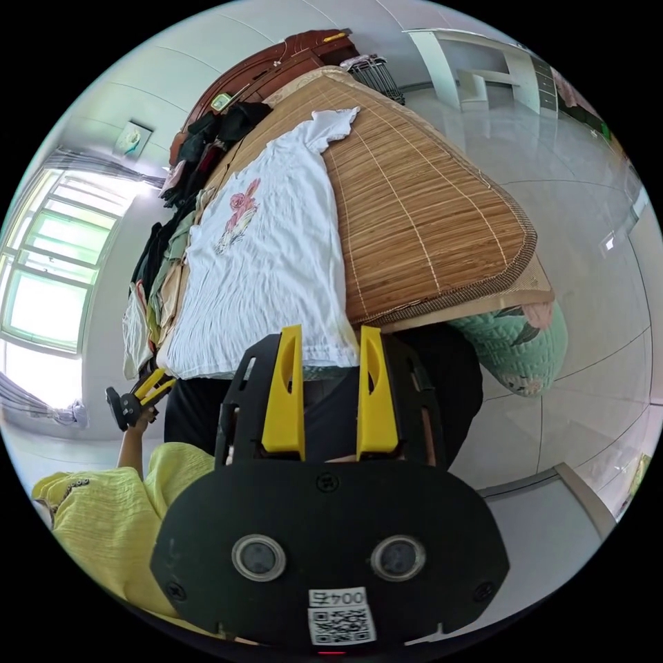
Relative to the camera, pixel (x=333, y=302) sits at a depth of 8 inches.
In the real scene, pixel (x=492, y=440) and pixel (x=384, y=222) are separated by 31 inches, point to point.
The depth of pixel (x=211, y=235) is 21 inches.
